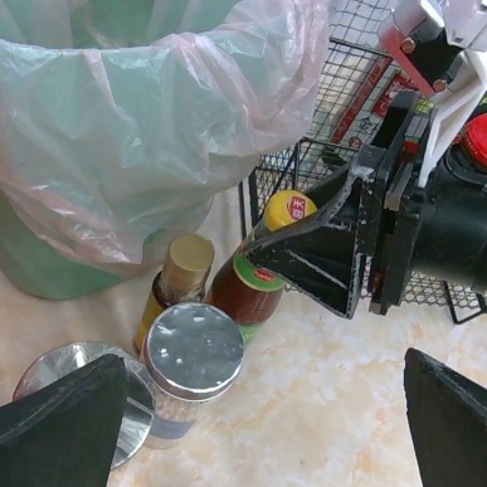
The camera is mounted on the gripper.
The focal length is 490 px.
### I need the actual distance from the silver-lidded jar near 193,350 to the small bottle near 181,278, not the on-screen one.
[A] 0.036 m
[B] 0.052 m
B

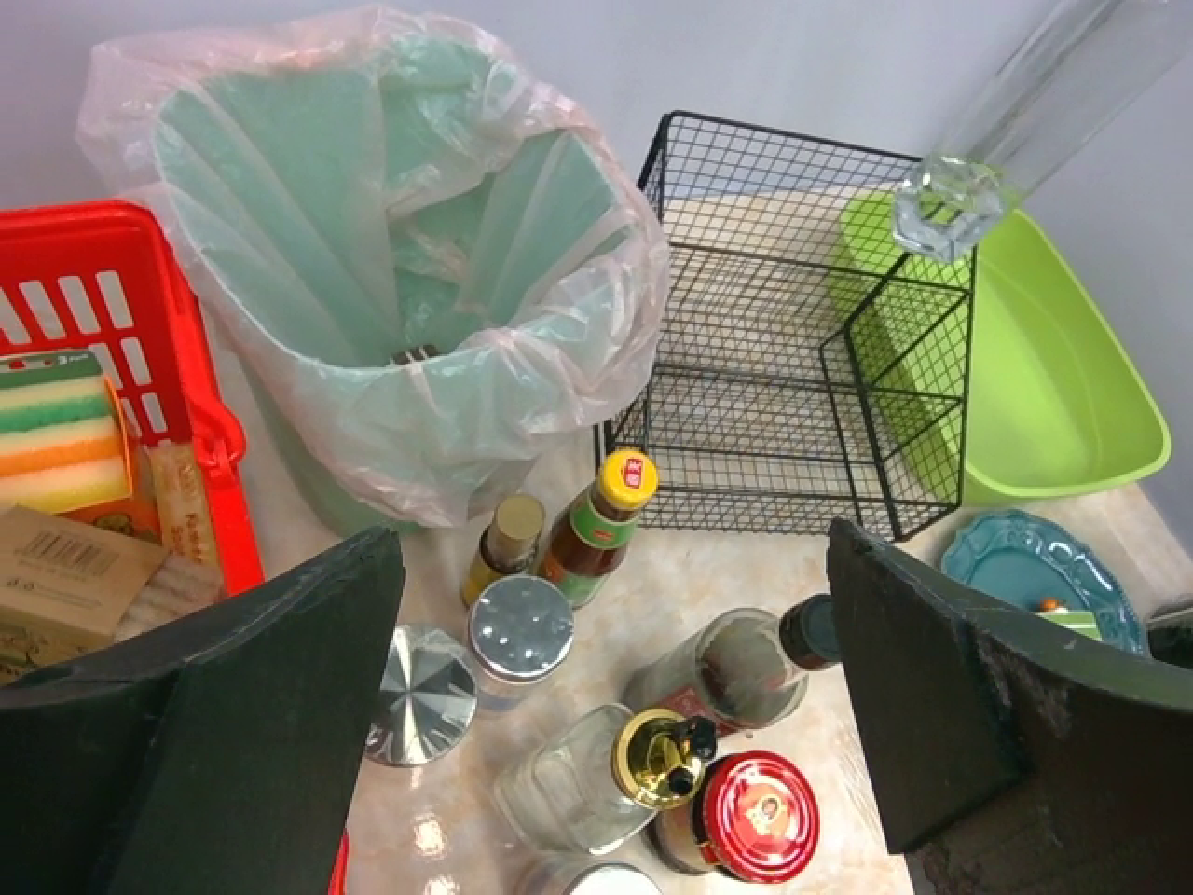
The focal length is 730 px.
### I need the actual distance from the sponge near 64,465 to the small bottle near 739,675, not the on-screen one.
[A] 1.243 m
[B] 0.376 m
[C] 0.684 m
B

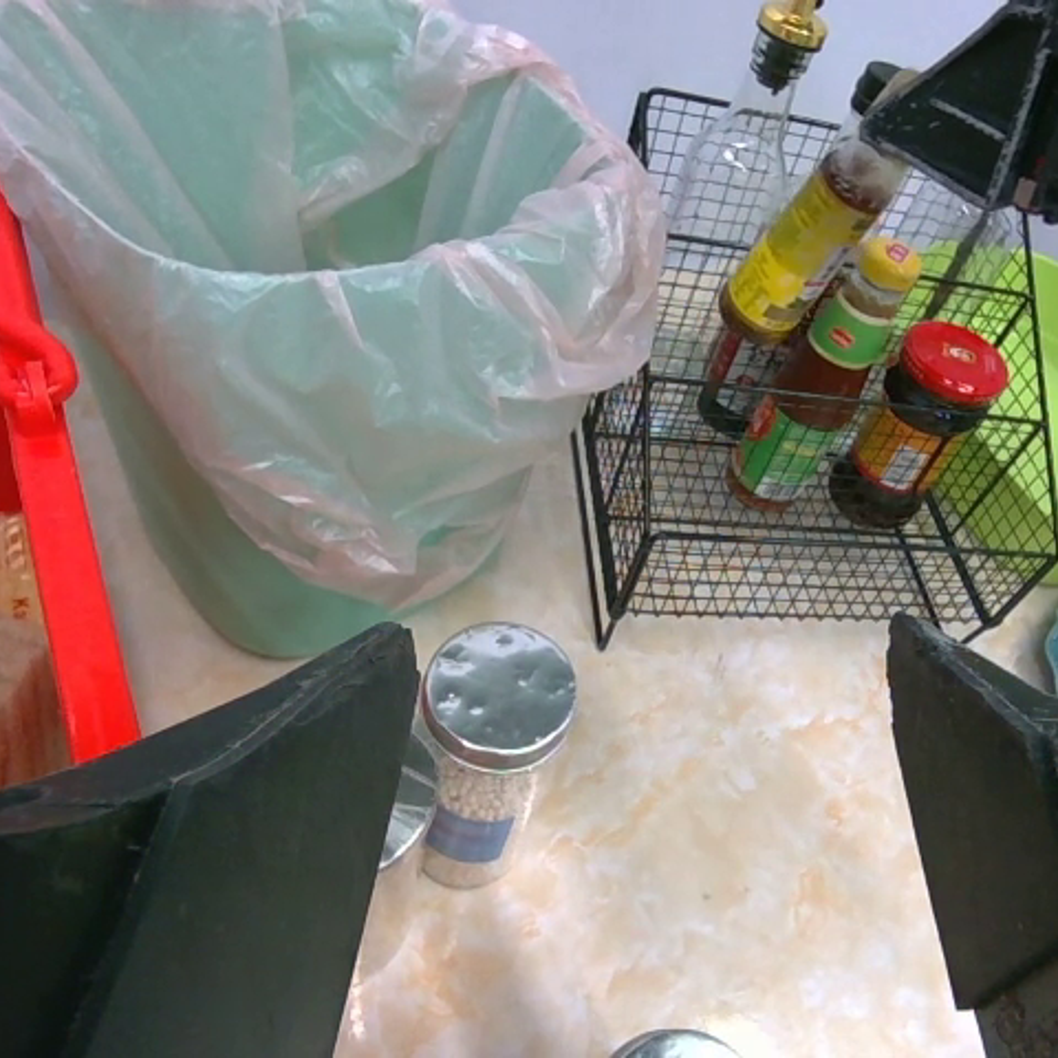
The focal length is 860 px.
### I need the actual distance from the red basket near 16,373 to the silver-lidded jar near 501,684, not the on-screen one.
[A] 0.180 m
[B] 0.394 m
A

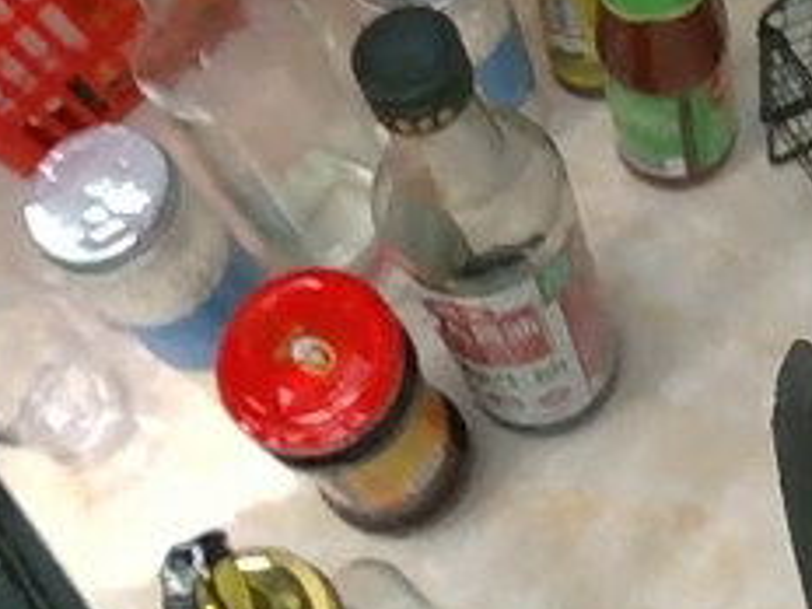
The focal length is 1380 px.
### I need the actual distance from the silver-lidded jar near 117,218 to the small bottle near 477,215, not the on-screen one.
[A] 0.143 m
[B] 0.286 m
A

